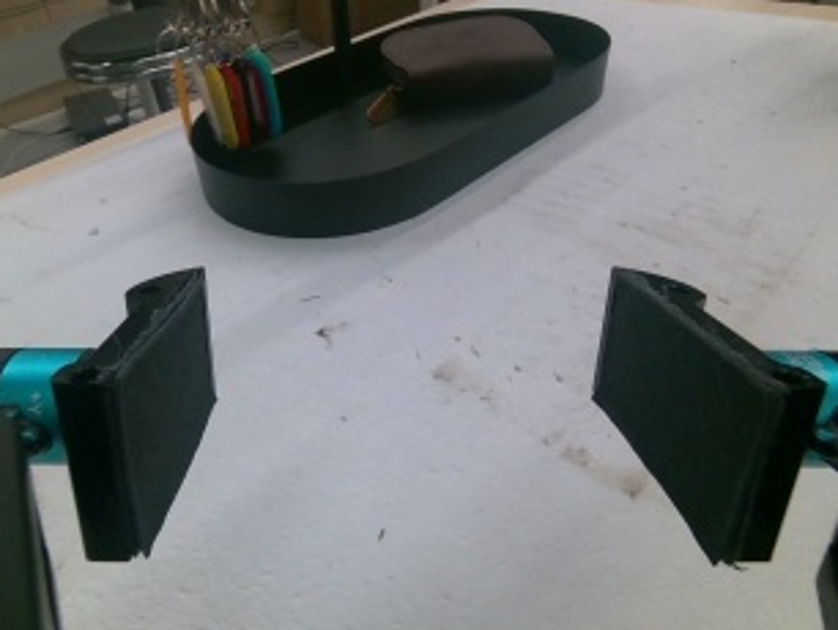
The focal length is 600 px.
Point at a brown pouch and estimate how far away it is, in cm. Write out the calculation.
Position in the image: (475, 58)
Edge pixels: (388, 76), (549, 45)
Span in pixels = sqrt((549 - 388)**2 + (76 - 45)**2) = 164 px
Real span ~ 10.8 cm
Distance from the camera = focal length * real span / span in pixels = 600 * 10.8 / 164 = 39.5 cm
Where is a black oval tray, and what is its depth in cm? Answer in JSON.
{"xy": [338, 182], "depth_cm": 26.7}
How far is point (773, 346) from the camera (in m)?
0.207
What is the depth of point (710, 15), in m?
0.488
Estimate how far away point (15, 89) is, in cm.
157.3
